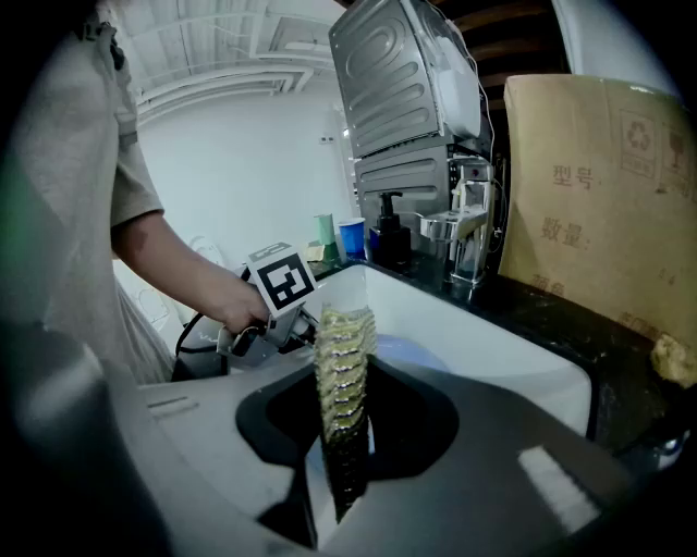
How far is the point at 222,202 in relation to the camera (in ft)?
4.942

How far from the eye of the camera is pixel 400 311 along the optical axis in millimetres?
322

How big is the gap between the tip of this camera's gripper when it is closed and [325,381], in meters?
0.034

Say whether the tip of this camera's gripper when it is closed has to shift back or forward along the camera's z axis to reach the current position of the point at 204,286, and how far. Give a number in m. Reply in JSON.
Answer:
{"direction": "forward", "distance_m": 0.042}

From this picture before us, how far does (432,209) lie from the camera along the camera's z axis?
53.6 centimetres

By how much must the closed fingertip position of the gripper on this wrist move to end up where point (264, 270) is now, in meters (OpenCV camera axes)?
(-0.087, -0.056, 0.058)

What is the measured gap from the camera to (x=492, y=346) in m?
0.170

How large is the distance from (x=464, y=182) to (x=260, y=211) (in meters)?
2.133

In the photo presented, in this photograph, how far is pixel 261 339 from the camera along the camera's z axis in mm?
181

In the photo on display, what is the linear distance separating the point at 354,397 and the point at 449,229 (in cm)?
14.5

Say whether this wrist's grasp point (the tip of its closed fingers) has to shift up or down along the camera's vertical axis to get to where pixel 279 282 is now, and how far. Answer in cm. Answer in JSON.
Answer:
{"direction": "up", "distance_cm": 4.3}

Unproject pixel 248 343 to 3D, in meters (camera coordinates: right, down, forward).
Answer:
(-0.127, 0.087, 0.174)

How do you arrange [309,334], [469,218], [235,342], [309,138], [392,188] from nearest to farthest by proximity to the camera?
[469,218] < [235,342] < [309,334] < [392,188] < [309,138]

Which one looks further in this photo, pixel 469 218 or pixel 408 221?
pixel 408 221

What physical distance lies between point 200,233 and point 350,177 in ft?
6.966

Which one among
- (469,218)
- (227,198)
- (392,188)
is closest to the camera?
(469,218)

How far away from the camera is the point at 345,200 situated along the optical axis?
238.7 centimetres

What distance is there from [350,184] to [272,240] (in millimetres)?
1411

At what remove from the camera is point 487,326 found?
176mm

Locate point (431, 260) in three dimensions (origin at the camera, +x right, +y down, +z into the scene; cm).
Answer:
(16.2, -2.5, 31.4)

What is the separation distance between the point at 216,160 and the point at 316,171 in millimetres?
1267

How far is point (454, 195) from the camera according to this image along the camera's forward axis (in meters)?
0.459

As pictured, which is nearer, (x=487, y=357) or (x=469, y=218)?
(x=469, y=218)

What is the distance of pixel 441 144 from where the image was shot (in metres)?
0.399

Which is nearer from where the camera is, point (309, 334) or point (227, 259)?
point (309, 334)

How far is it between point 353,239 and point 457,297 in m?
0.268

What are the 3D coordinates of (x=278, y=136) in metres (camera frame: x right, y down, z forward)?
(-0.924, -1.717, 1.607)
